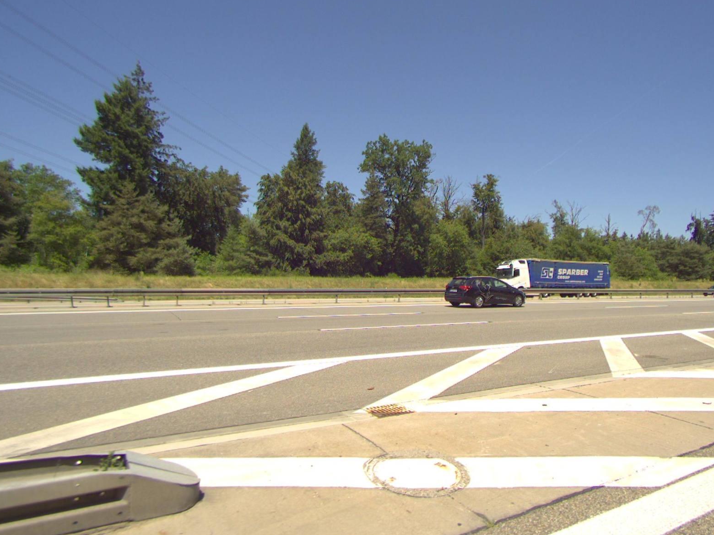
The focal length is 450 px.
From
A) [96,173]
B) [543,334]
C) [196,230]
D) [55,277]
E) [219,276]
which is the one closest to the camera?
[543,334]

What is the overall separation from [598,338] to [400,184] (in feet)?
226

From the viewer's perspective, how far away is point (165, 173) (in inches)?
2642

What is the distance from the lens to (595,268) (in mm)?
53656

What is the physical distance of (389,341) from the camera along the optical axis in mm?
9870

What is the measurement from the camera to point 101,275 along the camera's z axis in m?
45.9

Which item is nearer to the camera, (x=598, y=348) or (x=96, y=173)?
(x=598, y=348)

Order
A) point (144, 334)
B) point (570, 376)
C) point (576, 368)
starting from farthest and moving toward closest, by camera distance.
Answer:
point (144, 334) > point (576, 368) > point (570, 376)

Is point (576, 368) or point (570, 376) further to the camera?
point (576, 368)

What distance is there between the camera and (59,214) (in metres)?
50.9

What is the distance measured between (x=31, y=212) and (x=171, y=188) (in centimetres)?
2026

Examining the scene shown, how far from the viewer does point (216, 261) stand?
64.6 metres

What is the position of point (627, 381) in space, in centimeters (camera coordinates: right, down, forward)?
(384, 155, 636)

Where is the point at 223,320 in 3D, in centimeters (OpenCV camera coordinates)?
(-393, 150, 1322)

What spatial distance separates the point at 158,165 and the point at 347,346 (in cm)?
6711

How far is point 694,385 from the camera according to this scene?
623 cm

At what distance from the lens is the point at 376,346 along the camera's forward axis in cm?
896

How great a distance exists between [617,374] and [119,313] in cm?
1392

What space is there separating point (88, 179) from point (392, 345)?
193 ft

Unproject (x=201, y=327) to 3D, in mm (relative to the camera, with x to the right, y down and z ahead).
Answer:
(-3968, 1473, 11460)

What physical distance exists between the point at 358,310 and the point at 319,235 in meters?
53.9

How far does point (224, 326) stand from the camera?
38.4ft
